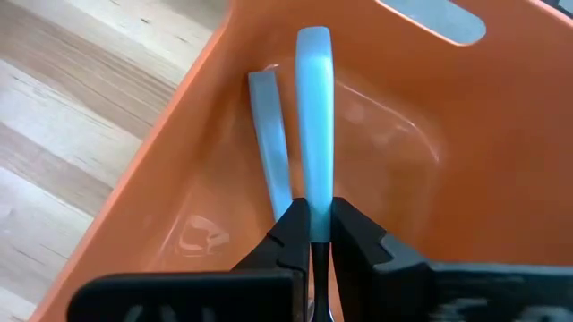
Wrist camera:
1. I want to know how far the point at (406,29) is from the orange bin at (466,170). [centimetres] Number only.
7.5
2. For this image, determine the depth of the orange bin at (466,170). [centimetres] Number only.
14.3
3. the depth at the point at (9,127) in centimetres? Number only.
14.3
4. Judging from the image, how far is the point at (431,167) from the point at (289,46) in centimetres? Number only.
10.3
5. Along the viewing direction, how far away is the point at (23,122) in centimetres? Number only.
14.4
6. Which is closer: the point at (406,29), the point at (67,68)?
point at (406,29)
7. Which of the point at (530,35) and the point at (431,167) is at the greater distance from the camera?
point at (431,167)
